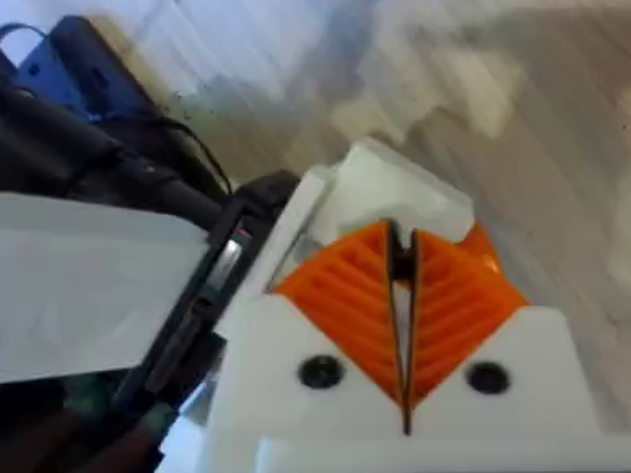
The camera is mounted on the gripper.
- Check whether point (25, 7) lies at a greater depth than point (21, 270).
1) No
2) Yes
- 2
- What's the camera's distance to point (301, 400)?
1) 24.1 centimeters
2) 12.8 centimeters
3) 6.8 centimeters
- 2
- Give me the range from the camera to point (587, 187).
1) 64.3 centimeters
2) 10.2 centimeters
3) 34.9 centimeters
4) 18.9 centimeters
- 3
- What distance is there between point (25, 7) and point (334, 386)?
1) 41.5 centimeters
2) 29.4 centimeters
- 1
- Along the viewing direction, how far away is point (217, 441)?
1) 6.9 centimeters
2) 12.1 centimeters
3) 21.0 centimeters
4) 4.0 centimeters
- 2
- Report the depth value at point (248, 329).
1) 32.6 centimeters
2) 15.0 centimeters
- 2
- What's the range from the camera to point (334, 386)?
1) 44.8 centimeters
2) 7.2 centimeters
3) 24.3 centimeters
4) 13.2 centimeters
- 4
